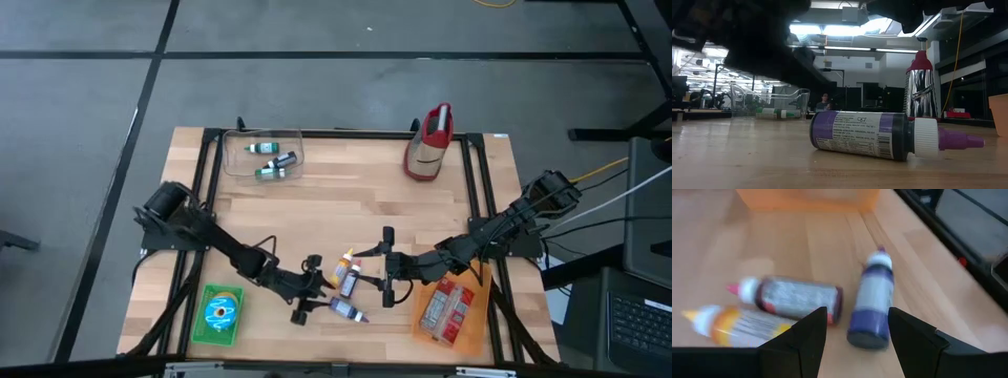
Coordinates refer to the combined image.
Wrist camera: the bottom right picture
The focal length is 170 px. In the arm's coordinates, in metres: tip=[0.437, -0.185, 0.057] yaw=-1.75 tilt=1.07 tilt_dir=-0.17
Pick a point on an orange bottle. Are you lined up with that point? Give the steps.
Orange bottle: at (730, 324)
Spot straight below the gripper: (855, 340)
Offset right in the image: about -0.101 m
Offset up in the image: about 0.009 m
Image right, in the arm's axes = (cos(yaw), sin(yaw)) = (cos(-1.75), sin(-1.75)) = (-0.178, -0.984)
Image up, in the arm's axes = (-sin(yaw), cos(yaw)) = (0.984, -0.178)
Move = offset right * image right + offset up * image up = -0.101 * (-0.178, -0.984) + 0.009 * (0.984, -0.178) = (0.027, 0.098) m
New position = tip + move = (0.437, -0.185) + (0.027, 0.098) = (0.464, -0.087) m
Distance to move = sqrt(0.027^2 + 0.098^2) = 0.102 m
Lined up (within 0.02 m)? 0.102 >= 0.02, so no
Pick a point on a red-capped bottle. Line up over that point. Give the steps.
Red-capped bottle: at (785, 296)
Spot straight below the gripper: (855, 340)
Offset right in the image: about -0.062 m
Offset up in the image: about 0.037 m
Image right, in the arm's axes = (cos(yaw), sin(yaw)) = (cos(-1.75), sin(-1.75)) = (-0.178, -0.984)
Image up, in the arm's axes = (-sin(yaw), cos(yaw)) = (0.984, -0.178)
Move = offset right * image right + offset up * image up = -0.062 * (-0.178, -0.984) + 0.037 * (0.984, -0.178) = (0.047, 0.054) m
New position = tip + move = (0.437, -0.185) + (0.047, 0.054) = (0.484, -0.131) m
Distance to move = sqrt(0.047^2 + 0.054^2) = 0.072 m
Lined up already (within 0.02 m)? 0.072 >= 0.02, so no
